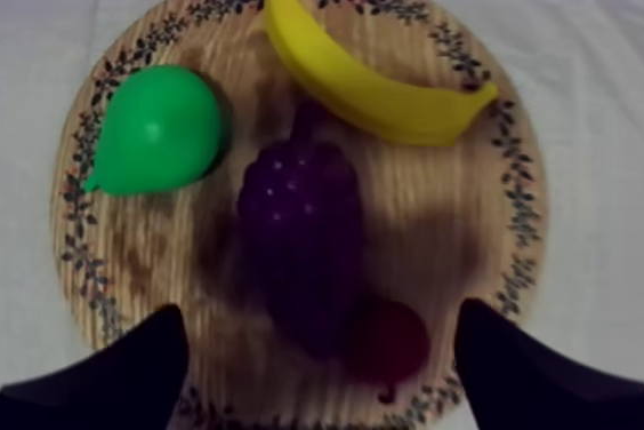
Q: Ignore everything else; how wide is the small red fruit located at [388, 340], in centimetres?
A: about 4.2 centimetres
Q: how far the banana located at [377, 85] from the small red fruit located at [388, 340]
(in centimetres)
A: about 13.0 centimetres
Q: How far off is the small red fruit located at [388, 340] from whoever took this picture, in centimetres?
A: about 21.5 centimetres
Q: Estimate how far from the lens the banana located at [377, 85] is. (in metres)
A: about 0.224 metres
